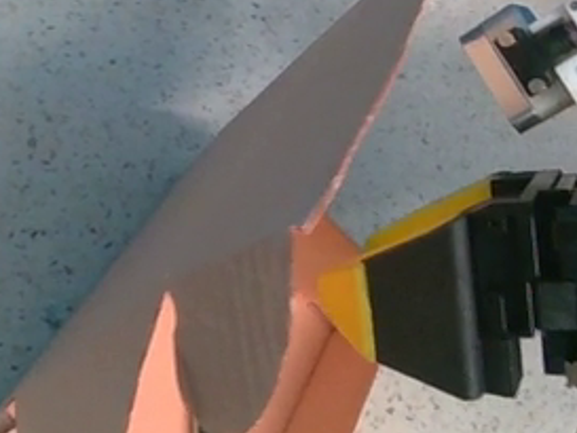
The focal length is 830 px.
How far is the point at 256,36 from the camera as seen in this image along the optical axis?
0.435 metres

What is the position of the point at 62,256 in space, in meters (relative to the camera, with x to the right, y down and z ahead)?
(-0.087, 0.015, 0.311)

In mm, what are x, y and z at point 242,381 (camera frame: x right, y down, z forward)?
(-8, 28, 145)

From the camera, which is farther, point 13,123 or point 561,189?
point 13,123

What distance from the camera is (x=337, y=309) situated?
0.968 ft

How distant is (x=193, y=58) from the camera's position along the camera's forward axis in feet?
1.305

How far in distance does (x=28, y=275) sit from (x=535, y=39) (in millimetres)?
197

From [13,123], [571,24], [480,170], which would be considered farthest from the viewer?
[480,170]

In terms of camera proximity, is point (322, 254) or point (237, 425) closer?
point (237, 425)

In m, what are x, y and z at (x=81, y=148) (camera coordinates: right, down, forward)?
(-0.086, -0.028, 0.335)

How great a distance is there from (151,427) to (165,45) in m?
0.180

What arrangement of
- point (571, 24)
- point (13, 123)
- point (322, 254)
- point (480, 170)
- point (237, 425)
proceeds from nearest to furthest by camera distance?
point (237, 425) < point (571, 24) < point (13, 123) < point (322, 254) < point (480, 170)

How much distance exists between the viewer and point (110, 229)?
1.083ft

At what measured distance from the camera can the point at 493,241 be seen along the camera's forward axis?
0.270 meters

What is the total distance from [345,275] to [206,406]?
0.462 ft

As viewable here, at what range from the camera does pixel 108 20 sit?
0.372 meters

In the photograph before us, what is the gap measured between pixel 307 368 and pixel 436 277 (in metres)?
0.112

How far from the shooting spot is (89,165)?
335 mm

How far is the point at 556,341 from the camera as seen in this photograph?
0.276m

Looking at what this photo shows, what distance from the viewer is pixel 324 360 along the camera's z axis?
0.369 meters

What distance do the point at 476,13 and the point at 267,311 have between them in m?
0.504

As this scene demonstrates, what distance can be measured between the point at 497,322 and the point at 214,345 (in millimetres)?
146
